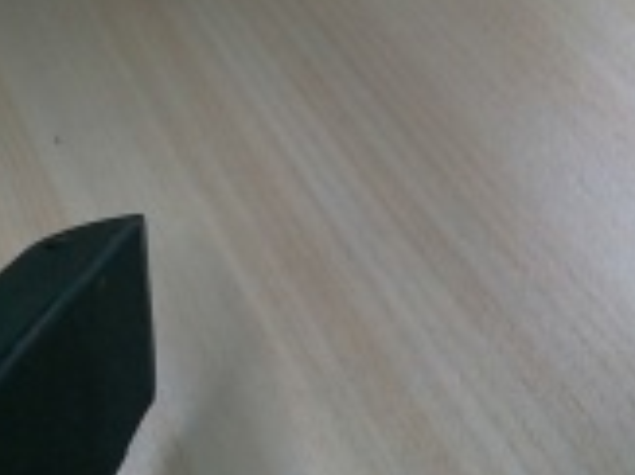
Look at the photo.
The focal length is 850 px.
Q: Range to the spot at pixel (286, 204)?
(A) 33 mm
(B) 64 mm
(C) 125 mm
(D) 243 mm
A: C
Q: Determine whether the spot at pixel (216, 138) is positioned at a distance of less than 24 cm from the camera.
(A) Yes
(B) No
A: A
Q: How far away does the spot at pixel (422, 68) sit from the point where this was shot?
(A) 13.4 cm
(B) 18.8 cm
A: A
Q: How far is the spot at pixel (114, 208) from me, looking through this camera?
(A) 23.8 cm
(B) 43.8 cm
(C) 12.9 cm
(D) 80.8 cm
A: C
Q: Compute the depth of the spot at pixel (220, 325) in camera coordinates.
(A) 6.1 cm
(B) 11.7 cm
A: B
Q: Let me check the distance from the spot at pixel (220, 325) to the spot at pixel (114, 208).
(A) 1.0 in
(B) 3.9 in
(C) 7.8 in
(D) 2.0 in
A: A
